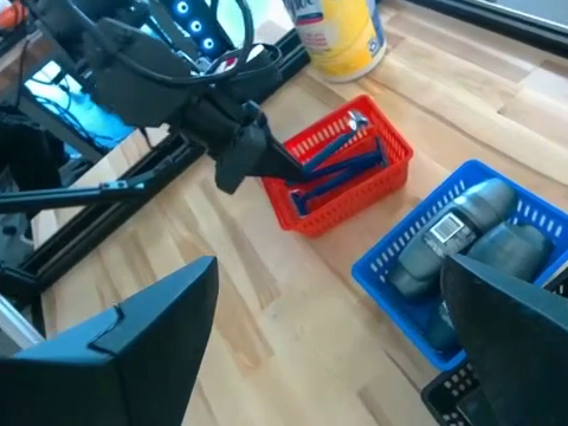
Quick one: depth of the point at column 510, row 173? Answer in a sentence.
The point at column 510, row 173 sits about 375 mm away.
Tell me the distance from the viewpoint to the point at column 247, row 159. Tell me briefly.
319 mm or so.
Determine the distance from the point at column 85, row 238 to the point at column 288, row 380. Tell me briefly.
Around 406 mm, point to point.
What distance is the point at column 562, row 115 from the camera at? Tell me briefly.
Around 379 mm.
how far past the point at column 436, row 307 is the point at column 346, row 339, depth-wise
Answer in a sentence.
The gap is 59 mm.
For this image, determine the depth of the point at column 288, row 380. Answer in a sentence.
I'd estimate 376 mm.
